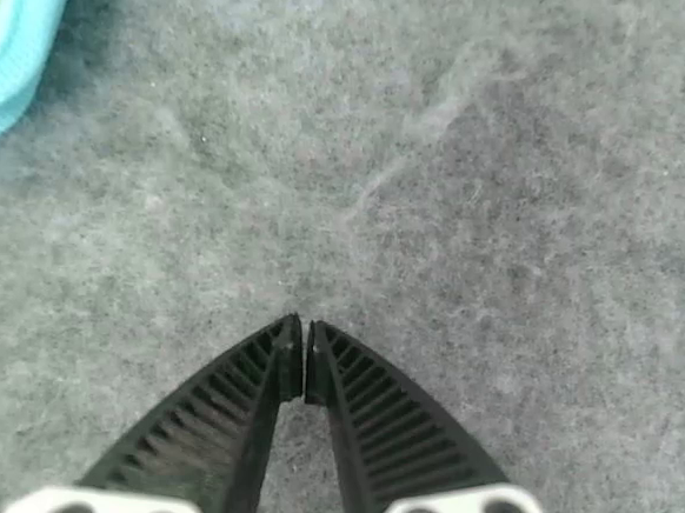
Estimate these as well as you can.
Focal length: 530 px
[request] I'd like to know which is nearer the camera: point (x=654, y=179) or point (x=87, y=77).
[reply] point (x=87, y=77)
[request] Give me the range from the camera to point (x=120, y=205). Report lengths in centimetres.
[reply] 13.0 cm
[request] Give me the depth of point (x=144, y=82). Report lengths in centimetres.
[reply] 13.2 cm
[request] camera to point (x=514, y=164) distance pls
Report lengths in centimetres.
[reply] 14.7 cm
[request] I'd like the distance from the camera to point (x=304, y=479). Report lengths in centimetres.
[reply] 13.3 cm
